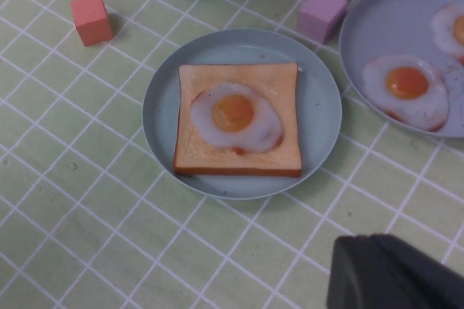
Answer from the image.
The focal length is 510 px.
Judged by actual dimensions rather than image size, the smaller of the toast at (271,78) and the teal plate at (233,46) is the toast.
To get the toast at (271,78) to the position of the teal plate at (233,46), move it in camera terms 3 centimetres left, 4 centimetres up and 4 centimetres forward.
